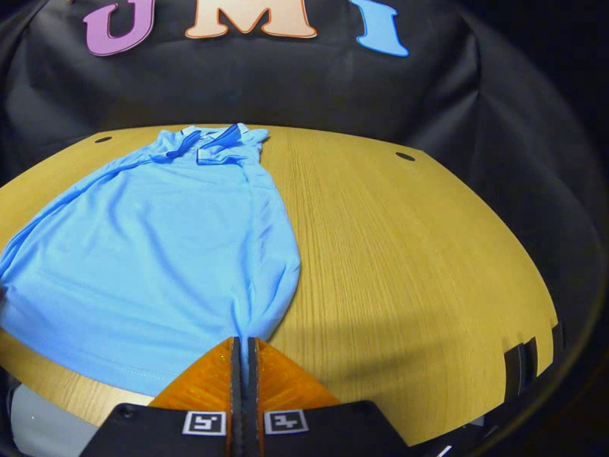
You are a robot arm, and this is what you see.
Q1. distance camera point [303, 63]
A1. 21.2 inches

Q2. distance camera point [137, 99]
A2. 20.5 inches

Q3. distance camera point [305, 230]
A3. 10.2 inches

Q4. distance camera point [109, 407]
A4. 2.9 inches

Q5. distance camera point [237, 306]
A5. 6.5 inches

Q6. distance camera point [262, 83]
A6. 22.5 inches

